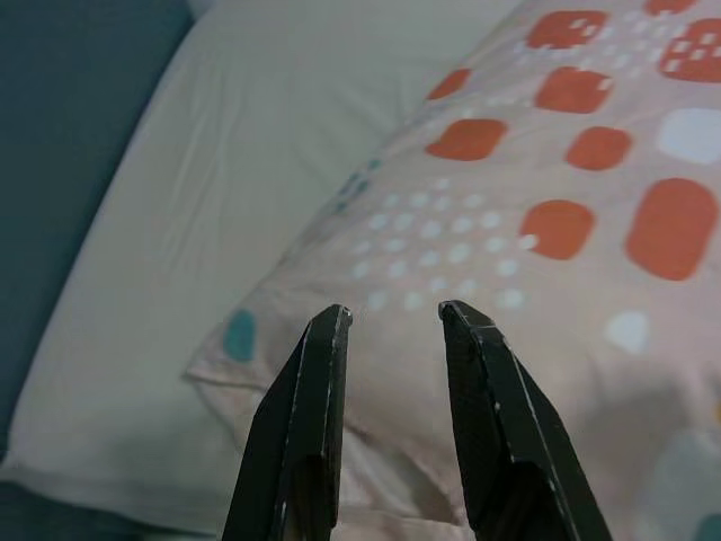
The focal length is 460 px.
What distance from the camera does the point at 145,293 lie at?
505mm

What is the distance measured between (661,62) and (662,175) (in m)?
0.125

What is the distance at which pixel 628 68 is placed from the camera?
37.1 centimetres

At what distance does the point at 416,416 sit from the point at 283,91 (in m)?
0.579

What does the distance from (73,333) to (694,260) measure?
55.6cm

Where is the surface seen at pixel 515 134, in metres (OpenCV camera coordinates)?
(0.118, -0.106, 0.361)

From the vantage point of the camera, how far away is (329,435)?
0.237 ft

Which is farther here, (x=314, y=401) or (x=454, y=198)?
(x=454, y=198)

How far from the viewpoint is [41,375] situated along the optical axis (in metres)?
0.457

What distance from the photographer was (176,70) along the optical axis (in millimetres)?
763

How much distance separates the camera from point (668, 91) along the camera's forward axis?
1.136 feet

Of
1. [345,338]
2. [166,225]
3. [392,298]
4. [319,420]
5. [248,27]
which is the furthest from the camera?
[248,27]

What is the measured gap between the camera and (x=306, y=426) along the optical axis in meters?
0.072

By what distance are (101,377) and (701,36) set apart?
0.619 m

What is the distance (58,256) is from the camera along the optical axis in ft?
1.686

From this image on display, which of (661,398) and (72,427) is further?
(72,427)

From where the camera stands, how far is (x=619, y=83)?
14.26 inches

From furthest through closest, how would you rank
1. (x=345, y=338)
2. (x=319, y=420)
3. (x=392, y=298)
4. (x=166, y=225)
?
(x=166, y=225) → (x=392, y=298) → (x=345, y=338) → (x=319, y=420)

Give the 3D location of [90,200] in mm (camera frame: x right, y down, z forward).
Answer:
(-347, -86, 571)

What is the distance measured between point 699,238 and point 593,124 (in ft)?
0.374

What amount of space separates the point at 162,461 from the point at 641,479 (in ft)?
1.206

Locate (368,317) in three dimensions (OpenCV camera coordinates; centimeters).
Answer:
(0.2, 3.3, 31.2)

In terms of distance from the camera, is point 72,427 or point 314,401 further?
point 72,427
